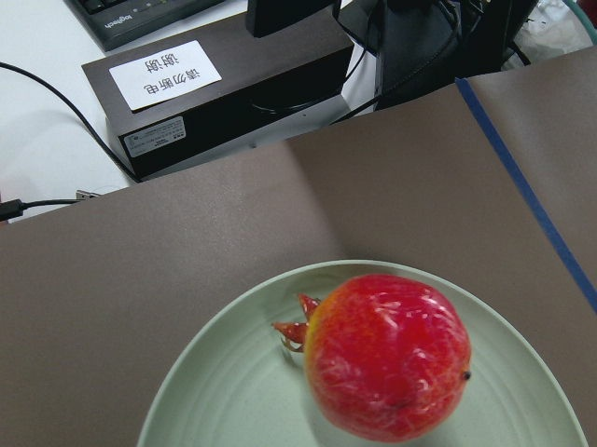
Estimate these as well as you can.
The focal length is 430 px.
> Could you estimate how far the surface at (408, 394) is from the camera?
18.1 cm
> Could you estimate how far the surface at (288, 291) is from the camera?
24.1 cm
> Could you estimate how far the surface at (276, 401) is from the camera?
23.4 cm
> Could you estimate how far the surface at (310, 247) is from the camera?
27.9 cm
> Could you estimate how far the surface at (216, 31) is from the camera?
38.5 cm
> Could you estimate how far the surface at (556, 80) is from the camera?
36.5 cm
